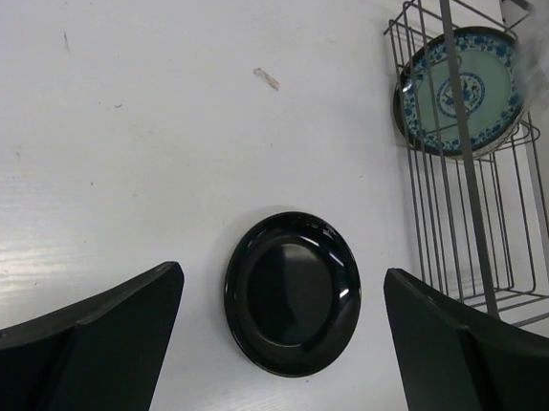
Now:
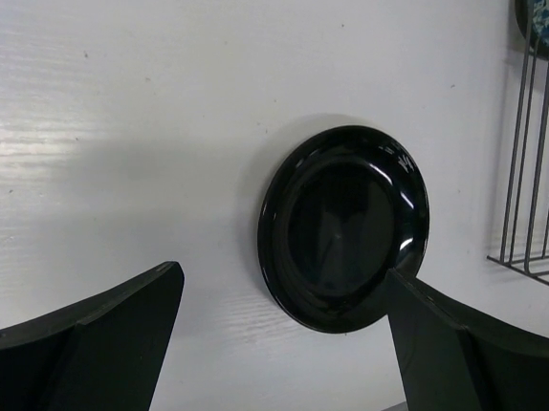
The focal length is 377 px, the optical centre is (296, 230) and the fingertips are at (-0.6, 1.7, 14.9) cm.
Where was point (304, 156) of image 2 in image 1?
[253, 237]
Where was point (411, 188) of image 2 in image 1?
[338, 251]
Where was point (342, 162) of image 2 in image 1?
[282, 240]
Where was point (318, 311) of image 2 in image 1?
[280, 359]
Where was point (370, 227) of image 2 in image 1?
[313, 286]
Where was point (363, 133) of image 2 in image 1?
[294, 216]
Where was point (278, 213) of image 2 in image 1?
[238, 284]
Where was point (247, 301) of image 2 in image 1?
[221, 361]
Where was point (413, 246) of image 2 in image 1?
[350, 295]
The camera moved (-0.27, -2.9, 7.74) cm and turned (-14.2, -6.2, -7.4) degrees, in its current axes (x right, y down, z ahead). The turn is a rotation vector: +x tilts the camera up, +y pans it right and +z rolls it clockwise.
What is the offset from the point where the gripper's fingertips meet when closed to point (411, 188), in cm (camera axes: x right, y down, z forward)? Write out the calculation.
Same point in image 1: (338, 251)
Lens distortion: small
Corrected for the turn = (338, 251) rotated by (14.2, 6.2, 7.4) degrees = (384, 165)
Parallax in x = 384 - 411 = -27 px
Pixels from centre = 384 - 296 = 88 px
Depth = (focal length * move right - pixels from centre * move ahead) / parallax = (377 * (-0.27) - 88 * 7.74) / (-27) = (-101.79 - 681.12) / (-27) = -782.91 / (-27) = 29.0 cm
Right of the camera = (x - centre x) * depth / focal length = (411 - 296) * 29.0 / 377 = 8.8 cm
Down from the camera = (y - centre y) * depth / focal length = (188 - 230) * 29.0 / 377 = -3.2 cm
Offset = (right, down, depth) - fingertips = (8.8, -3.2, 29.0) - (-0.6, 1.7, 14.9) = (9.4, -4.9, 14.1) cm
Between the fingers? no
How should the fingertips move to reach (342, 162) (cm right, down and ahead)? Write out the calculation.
Same point in image 1: (282, 240)
Lens distortion: small
Corrected for the turn = (282, 240) rotated by (14.2, 6.2, 7.4) degrees = (328, 146)
Parallax in y = 146 - 162 = -16 px
Pixels from centre = 146 - 230 = -84 px
Depth = (focal length * move down - pixels from centre * move ahead) / parallax = (377 * (-2.9) - (-84) * 7.74) / (-16) = (-1093.3 - (-650.16)) / (-16) = -443.14 / (-16) = 27.7 cm
Right of the camera = (x - centre x) * depth / focal length = (342 - 296) * 27.7 / 377 = 3.4 cm
Down from the camera = (y - centre y) * depth / focal length = (162 - 230) * 27.7 / 377 = -5.0 cm
Offset = (right, down, depth) - fingertips = (3.4, -5.0, 27.7) - (-0.6, 1.7, 14.9) = (4.0, -6.7, 12.8) cm
Between the fingers? no
